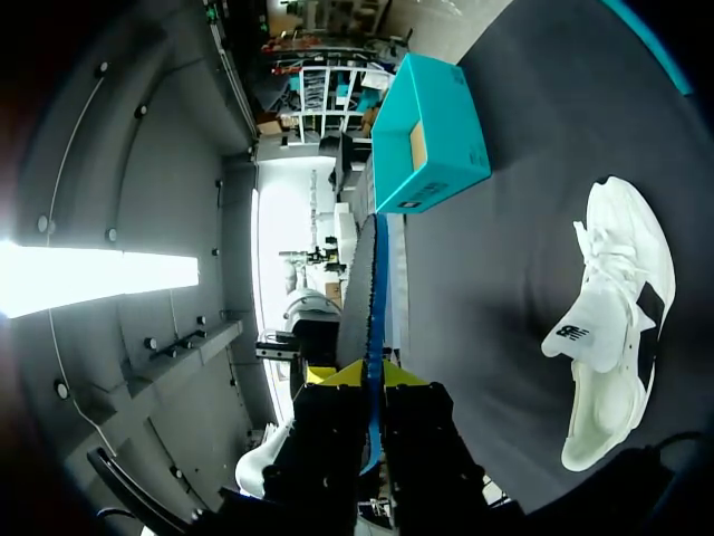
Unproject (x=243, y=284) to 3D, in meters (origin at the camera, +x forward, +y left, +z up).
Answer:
(4.323, 2.703, -0.191)

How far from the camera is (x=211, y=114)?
8.157 ft

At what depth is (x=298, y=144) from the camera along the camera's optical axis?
14.007ft

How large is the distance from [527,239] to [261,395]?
564.8 cm

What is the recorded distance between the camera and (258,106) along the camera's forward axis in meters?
3.400

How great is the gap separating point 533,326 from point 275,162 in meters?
5.284

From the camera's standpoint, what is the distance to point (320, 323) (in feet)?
0.776

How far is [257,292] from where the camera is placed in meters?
4.370

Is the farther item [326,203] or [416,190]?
[326,203]

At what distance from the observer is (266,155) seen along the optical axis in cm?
422.7

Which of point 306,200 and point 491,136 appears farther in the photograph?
point 306,200

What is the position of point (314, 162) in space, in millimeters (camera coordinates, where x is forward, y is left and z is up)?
(4418, 1269, 2360)

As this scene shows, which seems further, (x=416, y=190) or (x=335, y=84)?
(x=335, y=84)

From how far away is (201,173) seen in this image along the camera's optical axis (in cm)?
316.5

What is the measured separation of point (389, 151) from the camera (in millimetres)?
687

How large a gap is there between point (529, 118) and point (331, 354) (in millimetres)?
432

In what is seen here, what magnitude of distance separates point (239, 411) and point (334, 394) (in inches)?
222.82

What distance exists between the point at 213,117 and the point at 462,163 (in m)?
4.409

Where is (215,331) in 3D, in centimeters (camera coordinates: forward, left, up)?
(349.8, 290.2, -102.7)

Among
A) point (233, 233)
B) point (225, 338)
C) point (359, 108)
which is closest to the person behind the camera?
point (359, 108)

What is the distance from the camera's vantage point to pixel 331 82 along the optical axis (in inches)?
104.19

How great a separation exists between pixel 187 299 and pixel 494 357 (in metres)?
4.103

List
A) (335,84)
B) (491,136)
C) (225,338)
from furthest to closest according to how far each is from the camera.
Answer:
1. (225,338)
2. (335,84)
3. (491,136)
